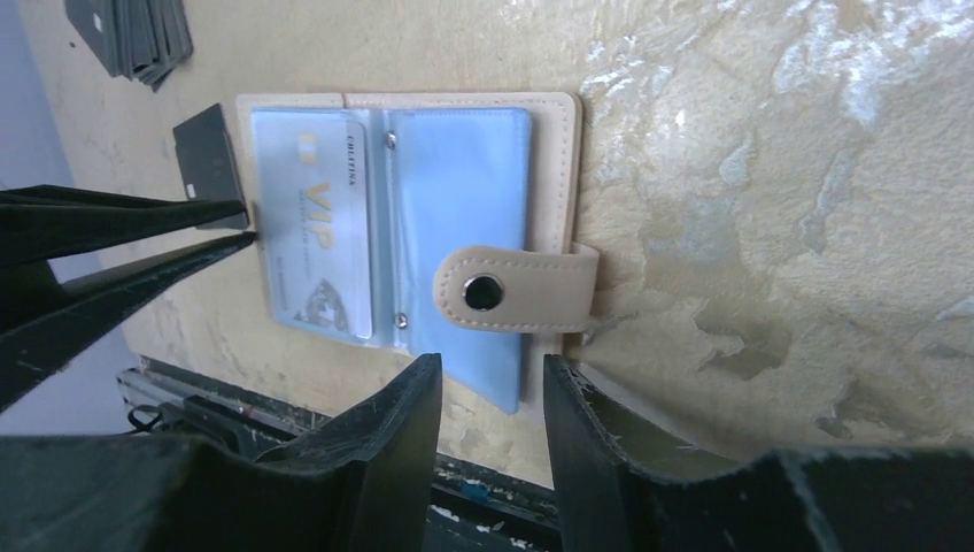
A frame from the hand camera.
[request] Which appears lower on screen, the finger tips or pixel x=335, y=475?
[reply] In the picture, pixel x=335, y=475 appears lower than the finger tips.
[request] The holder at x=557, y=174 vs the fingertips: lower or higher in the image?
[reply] In the image, the holder at x=557, y=174 appears higher than the fingertips.
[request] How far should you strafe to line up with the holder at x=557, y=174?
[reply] It comes to 0.8 inches right.
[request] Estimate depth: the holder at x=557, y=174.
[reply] Somewhere near 5.5 inches.
